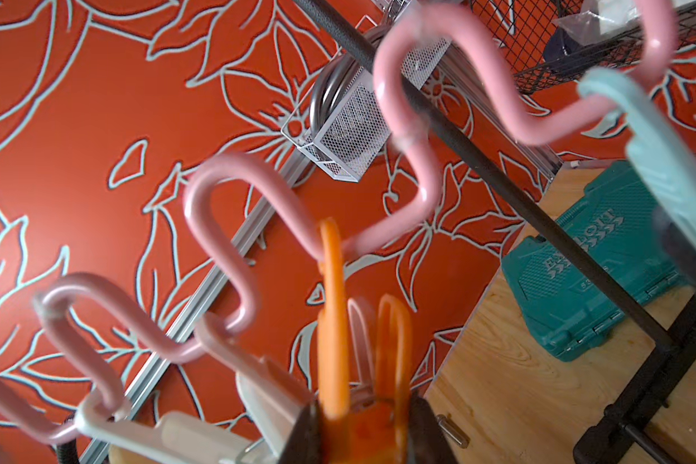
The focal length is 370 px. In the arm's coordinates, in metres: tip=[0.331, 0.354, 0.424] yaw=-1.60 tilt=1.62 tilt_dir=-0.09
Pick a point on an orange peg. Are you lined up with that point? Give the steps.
Orange peg: at (349, 436)
Going straight down, the gripper lands: below the picture
Gap right in the picture ≈ 0.004 m
Gap up in the picture ≈ -0.012 m (as if seen from straight overhead; perspective puts the point's pixel above the landing spot)
Picture right, in the arm's axes = (cos(yaw), sin(yaw)) = (cos(-1.60), sin(-1.60)) = (-0.029, -1.000)
Picture up, in the arm's axes = (-sin(yaw), cos(yaw)) = (1.000, -0.029)
Move = gap right * picture right + gap up * picture up = 0.004 * (-0.029, -1.000) + (-0.012) * (1.000, -0.029) = (-0.012, -0.004) m
Goal = tip + move = (0.331, 0.354) + (-0.012, -0.004) = (0.319, 0.350) m
Length of the move = sqrt((-0.012)^2 + (-0.004)^2) = 0.013 m
Lined up (within 0.02 m)? 0.013 < 0.02, so yes
